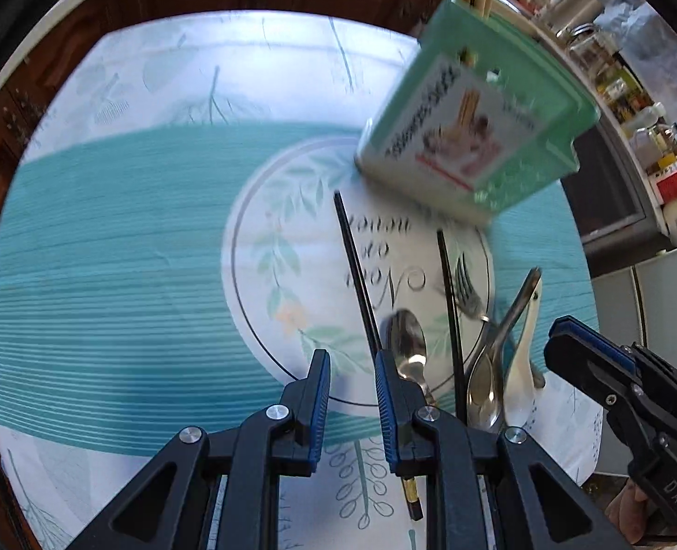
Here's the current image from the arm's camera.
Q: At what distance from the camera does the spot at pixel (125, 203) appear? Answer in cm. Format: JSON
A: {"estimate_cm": 15.3}
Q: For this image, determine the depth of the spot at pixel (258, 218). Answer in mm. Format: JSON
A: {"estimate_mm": 176}
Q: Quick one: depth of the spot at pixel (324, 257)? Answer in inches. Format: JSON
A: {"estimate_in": 7.2}
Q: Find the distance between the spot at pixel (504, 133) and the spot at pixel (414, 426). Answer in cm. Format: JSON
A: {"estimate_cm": 15.7}
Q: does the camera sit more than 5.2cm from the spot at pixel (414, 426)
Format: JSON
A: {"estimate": true}
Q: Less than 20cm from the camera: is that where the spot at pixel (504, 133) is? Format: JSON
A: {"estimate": true}
